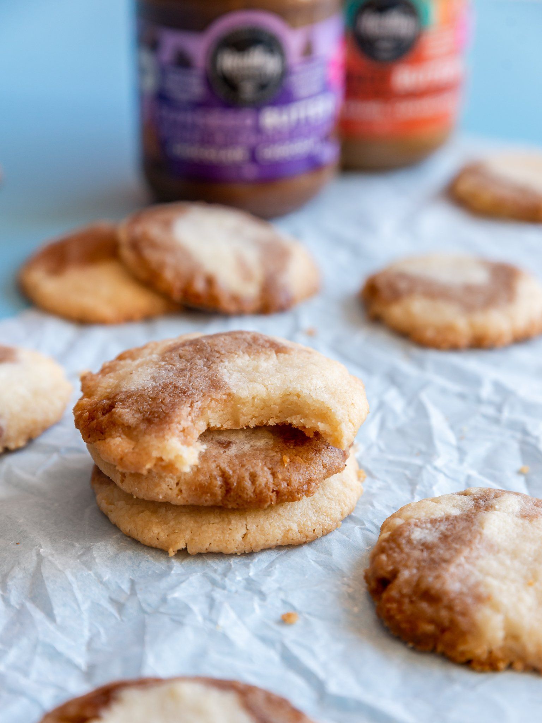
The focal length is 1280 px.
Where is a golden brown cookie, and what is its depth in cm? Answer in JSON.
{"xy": [212, 396], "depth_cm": 32.4}
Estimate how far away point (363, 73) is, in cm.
49.2
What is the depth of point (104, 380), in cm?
33.6
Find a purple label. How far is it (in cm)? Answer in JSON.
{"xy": [242, 96], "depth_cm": 44.3}
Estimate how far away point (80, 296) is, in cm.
41.4
